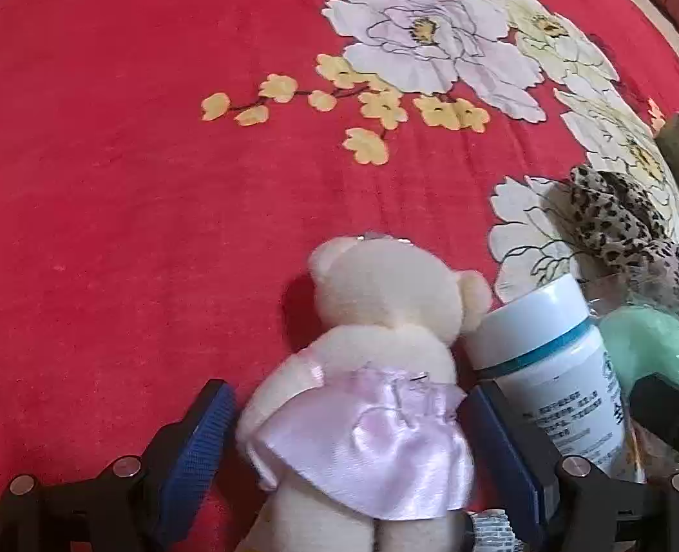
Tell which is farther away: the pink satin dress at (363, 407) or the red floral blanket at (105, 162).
Probably the red floral blanket.
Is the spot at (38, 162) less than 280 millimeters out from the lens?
Yes
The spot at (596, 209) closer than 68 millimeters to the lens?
No
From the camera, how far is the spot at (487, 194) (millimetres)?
It's roughly 180 millimeters from the lens.
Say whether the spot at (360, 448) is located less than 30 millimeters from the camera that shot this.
No
